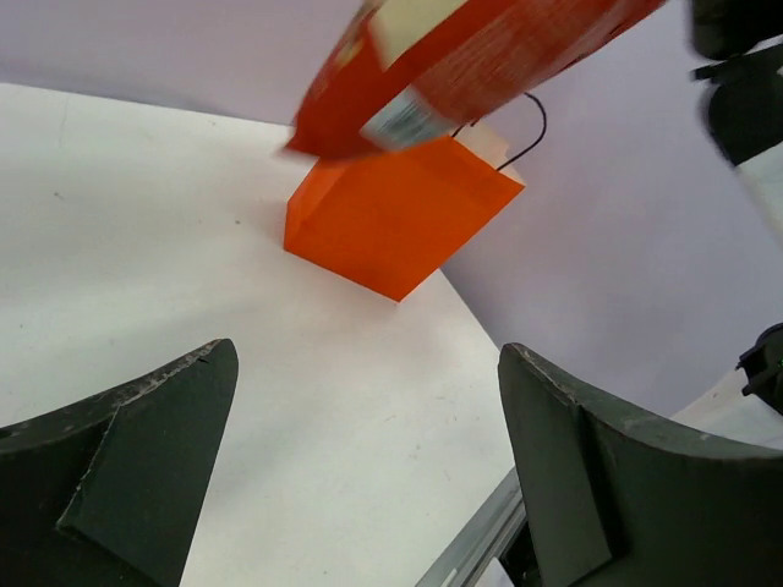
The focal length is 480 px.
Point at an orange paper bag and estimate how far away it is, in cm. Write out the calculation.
Position in the image: (382, 219)
Opposite edges: (322, 265), (472, 128)
Apparent span = sqrt((472 - 322)^2 + (265 - 128)^2) = 203 px
Physical span: about 28.1 cm
Depth = focal length * physical span / apparent span = 480 * 28.1 / 203 = 66.4 cm
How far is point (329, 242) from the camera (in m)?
0.663
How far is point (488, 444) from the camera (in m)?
0.698
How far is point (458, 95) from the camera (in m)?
0.264
